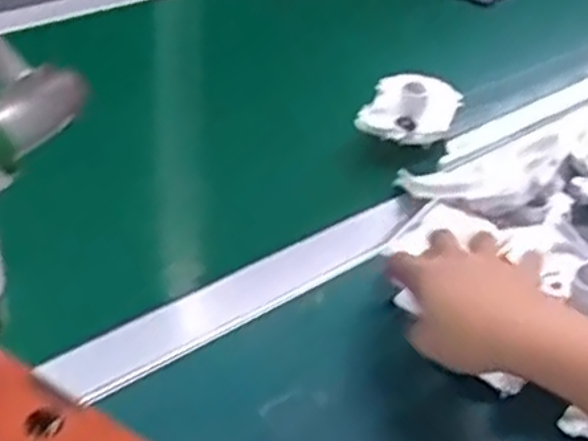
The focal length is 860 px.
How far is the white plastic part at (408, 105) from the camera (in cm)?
73.7
